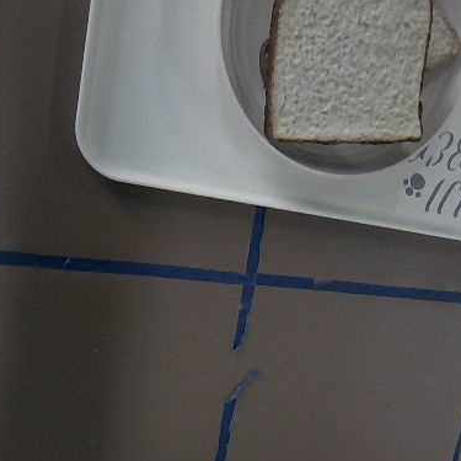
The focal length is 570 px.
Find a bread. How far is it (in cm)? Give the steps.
Pixel: (346, 55)
Endpoints: (268, 70), (423, 70)
Span in pixels = 423 - 268 = 155 px
Actual span ~ 10.8 cm
Depth = focal length * actual span / span in pixels = 570 * 10.8 / 155 = 39.7 cm
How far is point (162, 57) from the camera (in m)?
0.391
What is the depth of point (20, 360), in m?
0.420
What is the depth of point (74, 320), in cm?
42.2
